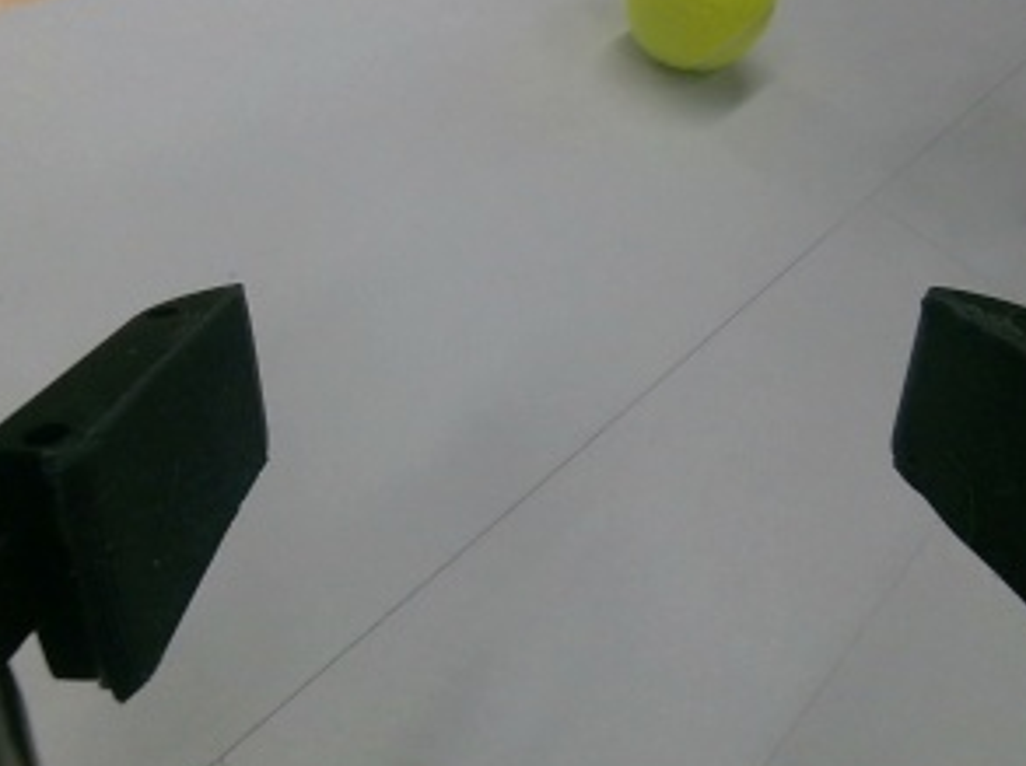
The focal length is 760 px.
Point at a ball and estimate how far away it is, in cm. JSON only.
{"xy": [702, 12], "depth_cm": 30.7}
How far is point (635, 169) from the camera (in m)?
0.304
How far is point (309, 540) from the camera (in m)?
0.198
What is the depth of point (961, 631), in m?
0.212
